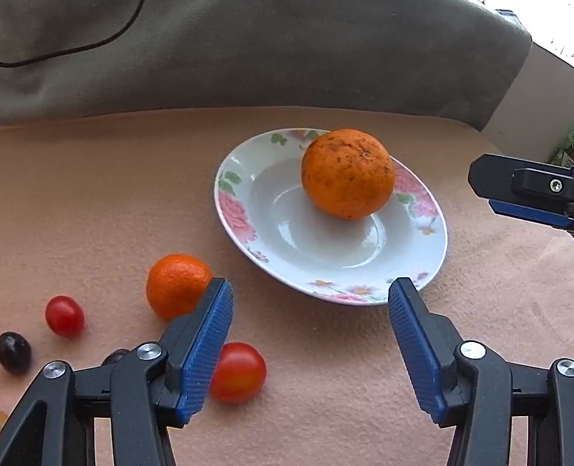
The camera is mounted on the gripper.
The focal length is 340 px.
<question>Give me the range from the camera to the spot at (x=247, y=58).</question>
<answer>~27.6 cm</answer>
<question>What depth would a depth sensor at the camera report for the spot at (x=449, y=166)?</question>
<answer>~36.5 cm</answer>
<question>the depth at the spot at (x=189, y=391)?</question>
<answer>~7.5 cm</answer>
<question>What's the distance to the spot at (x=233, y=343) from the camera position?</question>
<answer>~17.0 cm</answer>
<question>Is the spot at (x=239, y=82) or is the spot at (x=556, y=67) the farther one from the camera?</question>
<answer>the spot at (x=556, y=67)</answer>
